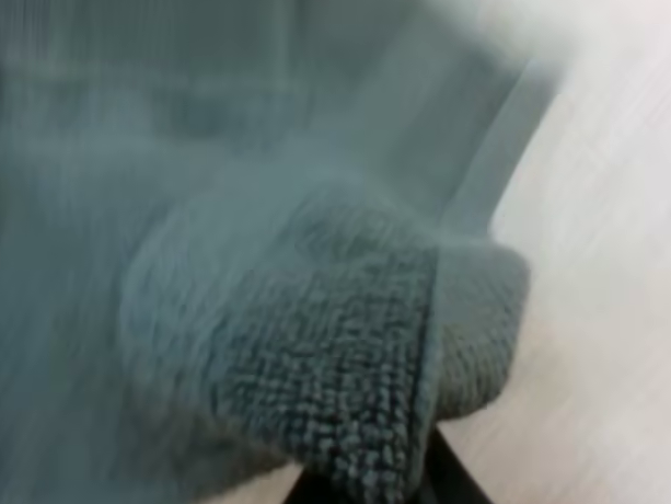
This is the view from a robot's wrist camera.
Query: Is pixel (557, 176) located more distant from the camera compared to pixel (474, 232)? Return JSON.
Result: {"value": true}
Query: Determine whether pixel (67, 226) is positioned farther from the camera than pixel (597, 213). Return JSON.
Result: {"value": false}
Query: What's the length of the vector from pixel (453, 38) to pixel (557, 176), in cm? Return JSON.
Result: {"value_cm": 10.8}
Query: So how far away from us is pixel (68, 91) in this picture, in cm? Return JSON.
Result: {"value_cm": 19.6}
